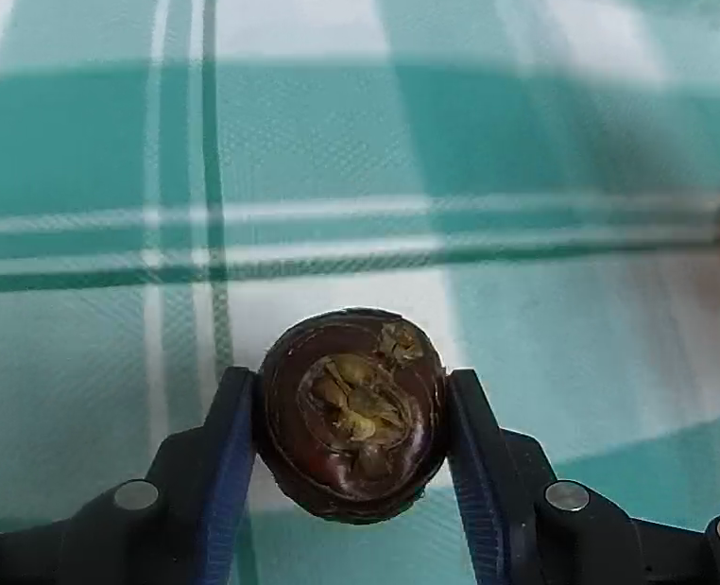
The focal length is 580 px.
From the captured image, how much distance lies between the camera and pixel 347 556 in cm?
16.5

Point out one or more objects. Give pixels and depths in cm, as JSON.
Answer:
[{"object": "green-and-white checked tablecloth", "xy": [259, 138], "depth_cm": 21.4}, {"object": "small dark brown fruit", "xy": [351, 427], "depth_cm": 10.2}]

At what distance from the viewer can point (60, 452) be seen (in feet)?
0.521

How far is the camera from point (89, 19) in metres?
0.222

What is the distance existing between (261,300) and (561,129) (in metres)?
0.156

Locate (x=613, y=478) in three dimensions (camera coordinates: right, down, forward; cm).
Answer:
(9.0, 6.8, 18.8)

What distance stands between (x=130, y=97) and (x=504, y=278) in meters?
0.161

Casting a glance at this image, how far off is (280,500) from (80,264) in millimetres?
101

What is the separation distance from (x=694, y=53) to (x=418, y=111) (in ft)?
0.694

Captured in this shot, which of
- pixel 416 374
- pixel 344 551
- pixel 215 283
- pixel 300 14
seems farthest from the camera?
pixel 300 14

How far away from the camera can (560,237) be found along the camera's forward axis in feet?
0.730

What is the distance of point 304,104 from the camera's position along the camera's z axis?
8.81 inches

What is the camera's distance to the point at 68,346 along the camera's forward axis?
0.561 ft

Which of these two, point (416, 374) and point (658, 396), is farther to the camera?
point (658, 396)

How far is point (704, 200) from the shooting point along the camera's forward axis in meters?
0.250

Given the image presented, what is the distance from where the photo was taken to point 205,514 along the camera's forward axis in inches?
2.95

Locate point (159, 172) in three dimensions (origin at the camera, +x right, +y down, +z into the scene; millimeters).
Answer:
(-73, -43, 201)

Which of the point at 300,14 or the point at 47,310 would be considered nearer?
the point at 47,310
